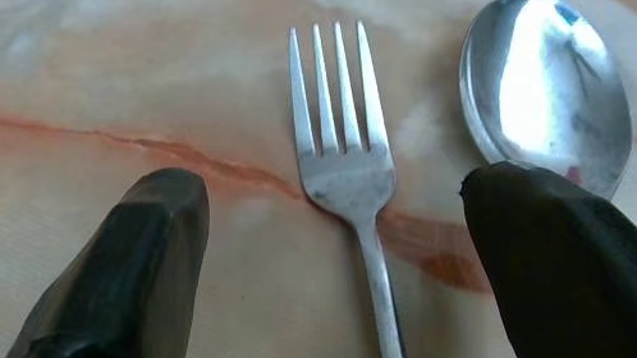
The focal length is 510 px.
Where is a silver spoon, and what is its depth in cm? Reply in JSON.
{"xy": [546, 83], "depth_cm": 11.8}
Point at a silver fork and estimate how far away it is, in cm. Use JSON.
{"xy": [347, 161], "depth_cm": 12.9}
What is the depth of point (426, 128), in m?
0.136
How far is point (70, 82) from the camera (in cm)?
15.2
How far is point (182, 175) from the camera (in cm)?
9.5
